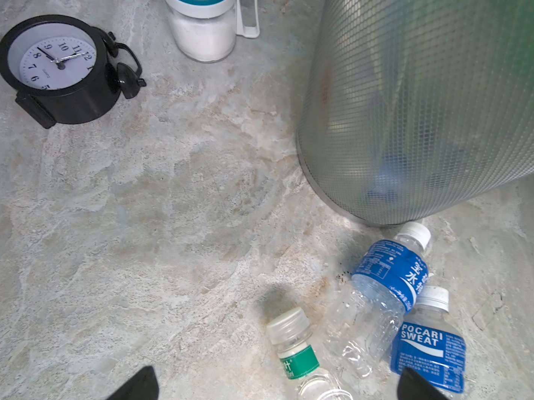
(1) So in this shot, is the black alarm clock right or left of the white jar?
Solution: Left
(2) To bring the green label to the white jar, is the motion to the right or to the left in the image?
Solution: Left
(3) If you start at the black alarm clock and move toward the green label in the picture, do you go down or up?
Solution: Down
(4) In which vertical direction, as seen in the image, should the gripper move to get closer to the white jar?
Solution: Up
